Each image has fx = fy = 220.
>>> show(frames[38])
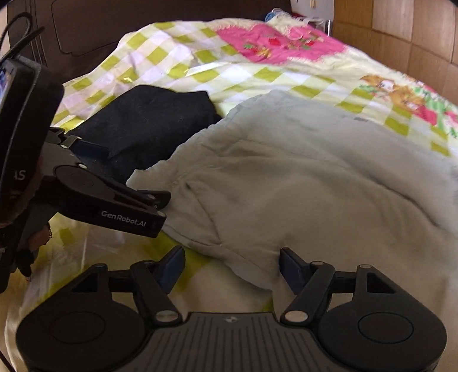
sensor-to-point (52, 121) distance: 16.1 inches.
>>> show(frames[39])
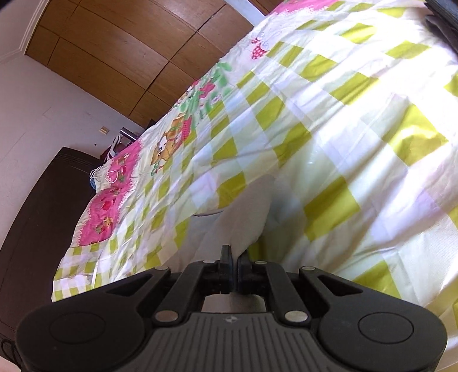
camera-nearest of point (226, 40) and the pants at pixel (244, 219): The pants at pixel (244, 219).
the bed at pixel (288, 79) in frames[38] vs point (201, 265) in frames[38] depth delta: 13.1 inches.
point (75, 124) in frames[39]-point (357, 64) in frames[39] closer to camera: Point (357, 64) in frames[39].
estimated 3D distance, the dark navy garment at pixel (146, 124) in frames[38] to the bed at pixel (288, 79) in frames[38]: 14.5 inches.
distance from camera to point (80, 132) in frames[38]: 11.6 inches.
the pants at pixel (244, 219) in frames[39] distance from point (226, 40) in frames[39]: 90.0 inches.
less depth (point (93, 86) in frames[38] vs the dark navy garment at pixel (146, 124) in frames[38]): The dark navy garment at pixel (146, 124) in frames[38].
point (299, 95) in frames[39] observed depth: 12.2 inches.
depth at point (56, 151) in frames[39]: 54.3 inches.
